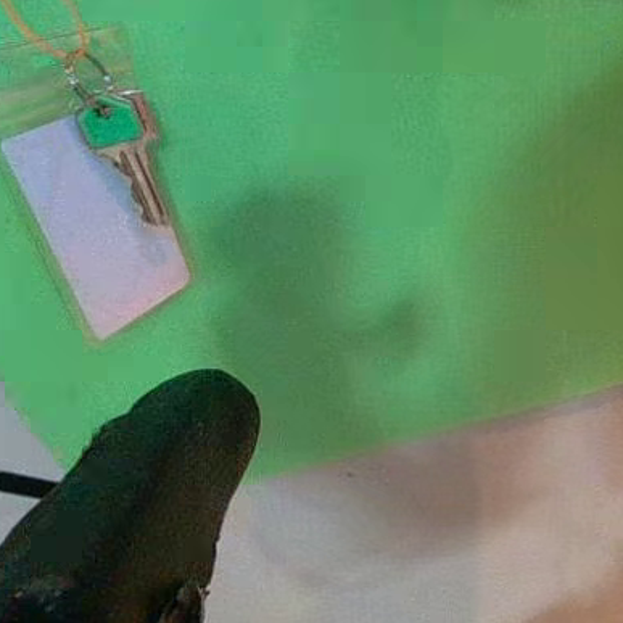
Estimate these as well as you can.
the tag at pixel (124, 266) width (centimetres):
3.5
true distance the key at pixel (118, 126) to the tag at pixel (124, 266) (centimetres):
5.2
the tag at pixel (124, 266) span (centimetres):
7.6
